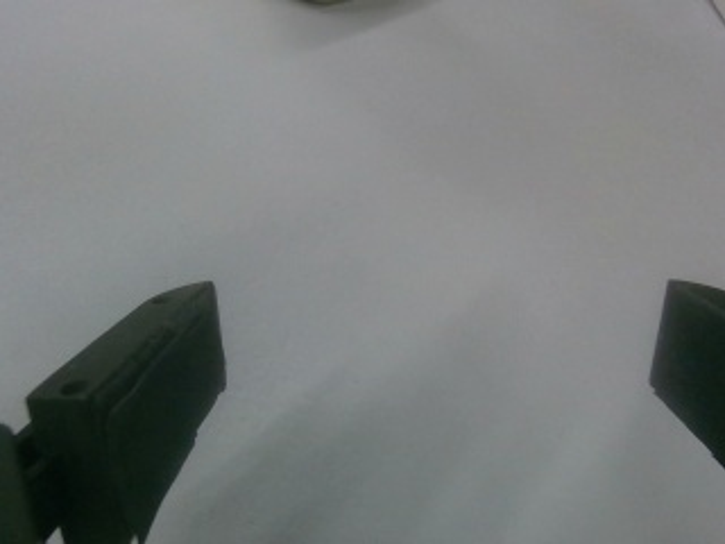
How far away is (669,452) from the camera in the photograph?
0.135 metres

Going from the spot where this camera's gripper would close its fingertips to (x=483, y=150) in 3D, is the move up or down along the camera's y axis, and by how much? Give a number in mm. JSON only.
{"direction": "up", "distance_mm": 59}

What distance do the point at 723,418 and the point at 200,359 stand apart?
85 millimetres

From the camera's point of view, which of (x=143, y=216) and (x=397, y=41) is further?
(x=397, y=41)

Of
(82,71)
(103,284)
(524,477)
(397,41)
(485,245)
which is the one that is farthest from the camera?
(397,41)

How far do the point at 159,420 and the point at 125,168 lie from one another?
0.454 feet

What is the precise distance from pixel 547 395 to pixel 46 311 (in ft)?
0.485

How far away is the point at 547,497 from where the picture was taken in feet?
0.411

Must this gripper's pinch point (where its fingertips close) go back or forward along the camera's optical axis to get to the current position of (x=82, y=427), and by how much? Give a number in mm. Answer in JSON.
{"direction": "back", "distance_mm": 54}

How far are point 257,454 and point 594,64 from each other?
0.261 m

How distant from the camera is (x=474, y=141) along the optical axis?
21.1 centimetres

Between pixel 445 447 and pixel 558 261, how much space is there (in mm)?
82

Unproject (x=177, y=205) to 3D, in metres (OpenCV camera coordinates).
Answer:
(-0.064, -0.023, 0.175)

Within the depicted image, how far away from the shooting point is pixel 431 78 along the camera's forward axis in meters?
0.238

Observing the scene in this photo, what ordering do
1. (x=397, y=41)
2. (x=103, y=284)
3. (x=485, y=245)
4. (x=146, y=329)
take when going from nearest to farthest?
(x=146, y=329) < (x=103, y=284) < (x=485, y=245) < (x=397, y=41)

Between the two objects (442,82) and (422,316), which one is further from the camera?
(442,82)

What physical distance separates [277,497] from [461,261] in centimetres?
9.4

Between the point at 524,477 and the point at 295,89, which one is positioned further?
the point at 295,89

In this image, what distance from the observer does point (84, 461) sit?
0.197 feet

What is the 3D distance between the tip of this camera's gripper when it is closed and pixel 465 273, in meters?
0.058

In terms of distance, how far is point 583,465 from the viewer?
0.429ft

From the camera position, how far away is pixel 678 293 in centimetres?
8.2

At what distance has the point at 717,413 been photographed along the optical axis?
0.242 ft

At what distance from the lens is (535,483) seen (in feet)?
0.417

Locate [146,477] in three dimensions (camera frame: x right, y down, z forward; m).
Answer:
(-0.029, 0.028, 0.068)

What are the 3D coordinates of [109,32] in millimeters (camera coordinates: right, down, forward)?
(-118, -112, 236)

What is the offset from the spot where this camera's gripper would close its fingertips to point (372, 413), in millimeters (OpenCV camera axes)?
(-13, 31, 23)
